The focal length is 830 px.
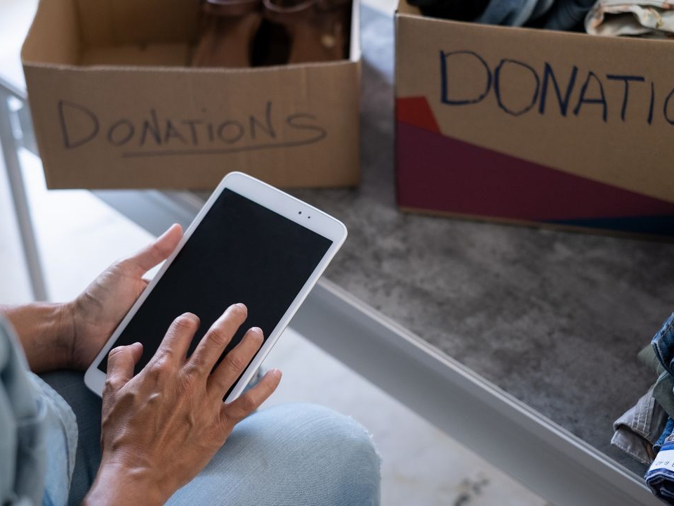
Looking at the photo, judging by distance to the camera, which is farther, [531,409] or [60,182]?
[60,182]

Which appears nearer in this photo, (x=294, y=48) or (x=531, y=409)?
(x=531, y=409)

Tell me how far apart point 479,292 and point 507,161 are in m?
0.13

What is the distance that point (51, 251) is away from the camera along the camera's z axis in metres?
1.59

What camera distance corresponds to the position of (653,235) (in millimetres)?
824

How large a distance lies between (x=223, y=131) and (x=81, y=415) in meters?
0.31

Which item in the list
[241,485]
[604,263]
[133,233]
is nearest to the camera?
[241,485]

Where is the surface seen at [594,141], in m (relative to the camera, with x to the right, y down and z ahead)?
(0.23, -0.10, 0.76)

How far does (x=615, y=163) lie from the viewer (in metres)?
0.77

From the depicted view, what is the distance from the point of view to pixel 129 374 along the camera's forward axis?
67 cm

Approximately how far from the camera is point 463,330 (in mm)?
761

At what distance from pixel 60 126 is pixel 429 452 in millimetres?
756

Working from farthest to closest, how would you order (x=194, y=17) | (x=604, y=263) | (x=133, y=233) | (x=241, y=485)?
(x=133, y=233) > (x=194, y=17) > (x=604, y=263) > (x=241, y=485)

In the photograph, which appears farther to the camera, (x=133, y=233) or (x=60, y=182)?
(x=133, y=233)

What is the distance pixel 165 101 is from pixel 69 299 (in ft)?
2.57

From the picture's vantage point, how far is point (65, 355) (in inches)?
29.1

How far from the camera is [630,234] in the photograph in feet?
2.73

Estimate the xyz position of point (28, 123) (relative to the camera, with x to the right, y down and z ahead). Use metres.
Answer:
(-0.37, -0.16, 0.99)

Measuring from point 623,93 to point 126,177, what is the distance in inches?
19.6

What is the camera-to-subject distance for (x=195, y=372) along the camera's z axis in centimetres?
65

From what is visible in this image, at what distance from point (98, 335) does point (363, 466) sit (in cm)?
26

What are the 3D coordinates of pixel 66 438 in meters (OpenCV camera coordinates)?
(-0.19, 0.13, 0.57)

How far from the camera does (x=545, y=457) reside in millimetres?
690
